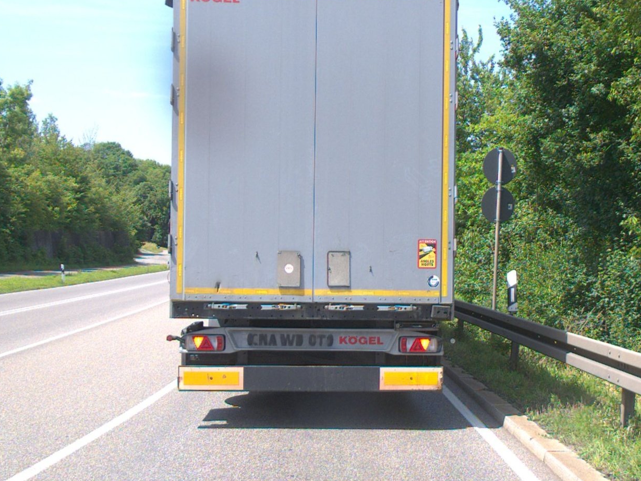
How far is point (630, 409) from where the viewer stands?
270 inches

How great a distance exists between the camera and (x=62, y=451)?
6.60 meters

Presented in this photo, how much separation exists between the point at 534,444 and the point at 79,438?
377 cm

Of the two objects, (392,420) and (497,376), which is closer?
(392,420)

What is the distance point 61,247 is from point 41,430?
237 feet

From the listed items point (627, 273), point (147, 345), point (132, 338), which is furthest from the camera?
point (132, 338)

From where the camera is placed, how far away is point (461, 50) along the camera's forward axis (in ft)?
24.6

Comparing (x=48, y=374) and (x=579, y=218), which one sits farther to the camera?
(x=579, y=218)

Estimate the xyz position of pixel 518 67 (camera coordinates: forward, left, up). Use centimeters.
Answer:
(1501, -355, 295)

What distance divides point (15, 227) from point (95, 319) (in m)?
45.9

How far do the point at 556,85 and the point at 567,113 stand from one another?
52cm

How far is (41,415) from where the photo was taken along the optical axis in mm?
8125

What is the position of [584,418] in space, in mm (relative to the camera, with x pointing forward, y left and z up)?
(7056, -2248, -1440)

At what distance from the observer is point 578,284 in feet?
49.5

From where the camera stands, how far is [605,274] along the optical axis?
1449 cm

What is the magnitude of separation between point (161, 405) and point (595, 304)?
29.9ft

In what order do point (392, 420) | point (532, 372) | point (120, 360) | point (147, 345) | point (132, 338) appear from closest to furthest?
point (392, 420), point (532, 372), point (120, 360), point (147, 345), point (132, 338)

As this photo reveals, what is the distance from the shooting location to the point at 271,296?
7511mm

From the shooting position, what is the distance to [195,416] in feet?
26.0

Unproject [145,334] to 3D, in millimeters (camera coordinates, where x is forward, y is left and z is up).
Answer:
(16575, 3415, -1751)

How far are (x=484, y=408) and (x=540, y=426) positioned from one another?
37.3 inches

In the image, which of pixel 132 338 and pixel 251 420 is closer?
pixel 251 420

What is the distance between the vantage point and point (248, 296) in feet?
24.6
